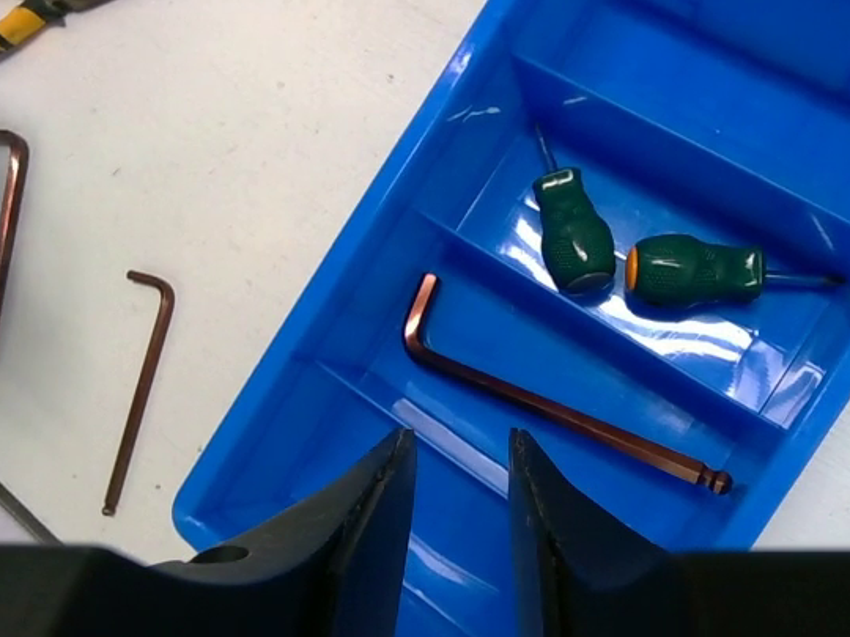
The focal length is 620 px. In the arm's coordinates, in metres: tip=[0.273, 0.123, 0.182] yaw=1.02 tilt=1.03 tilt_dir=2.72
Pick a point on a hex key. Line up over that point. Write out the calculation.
Hex key: pixel (546, 406)
Going straight down, the gripper lands at: (544, 448)
Gap right in the image ≈ 0.005 m
Gap up in the image ≈ 0.019 m
Image right, in the arm's axes = (cos(yaw), sin(yaw)) = (cos(1.02), sin(1.02)) = (0.523, 0.852)
Image up, in the arm's axes = (-sin(yaw), cos(yaw)) = (-0.852, 0.523)
Move = gap right × image right + gap up × image up = 0.005 × (0.523, 0.852) + 0.019 × (-0.852, 0.523) = (-0.014, 0.014) m
New position = tip + move = (0.273, 0.123) + (-0.014, 0.014) = (0.259, 0.137) m
Length of the move = √((-0.014)² + 0.014²) = 0.01980 m
Already lined up (within 0.02 m)? 0.01980 < 0.02, so yes
